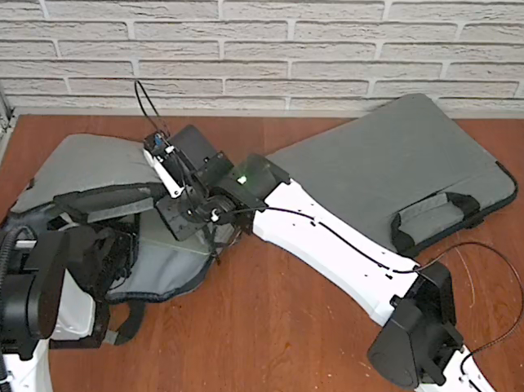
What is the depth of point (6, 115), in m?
1.249
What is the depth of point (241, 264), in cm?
101.5
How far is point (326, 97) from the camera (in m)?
1.245
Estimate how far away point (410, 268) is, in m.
0.611
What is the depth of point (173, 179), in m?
0.740
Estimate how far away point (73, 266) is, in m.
0.789
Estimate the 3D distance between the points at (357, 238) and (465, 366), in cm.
18.0
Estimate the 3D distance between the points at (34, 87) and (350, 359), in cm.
82.8
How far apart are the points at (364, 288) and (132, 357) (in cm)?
45.2
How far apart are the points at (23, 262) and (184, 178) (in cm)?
20.3
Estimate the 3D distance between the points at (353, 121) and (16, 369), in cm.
80.5
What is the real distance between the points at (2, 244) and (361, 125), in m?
0.762
